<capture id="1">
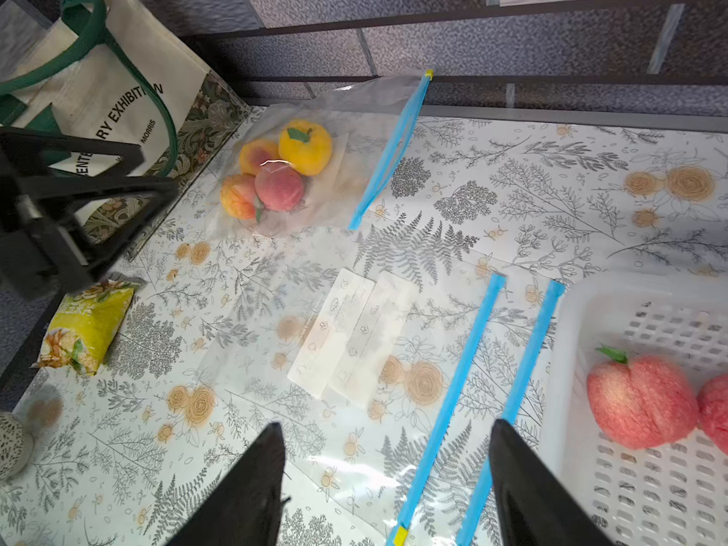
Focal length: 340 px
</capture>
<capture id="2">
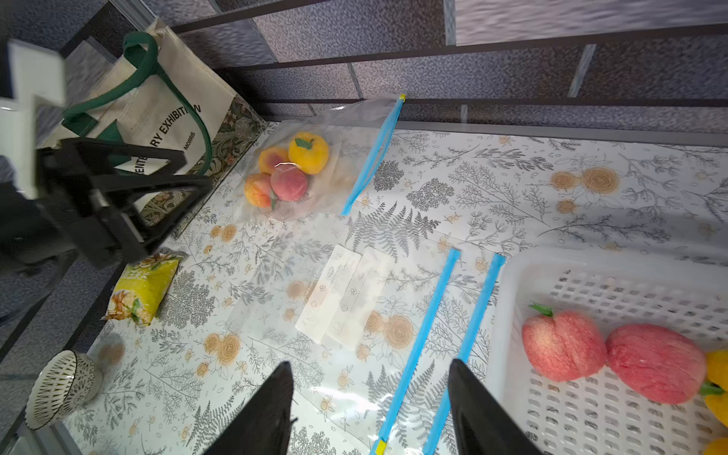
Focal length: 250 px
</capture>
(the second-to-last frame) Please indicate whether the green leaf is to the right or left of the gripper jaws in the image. right
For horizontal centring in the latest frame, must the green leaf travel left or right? left
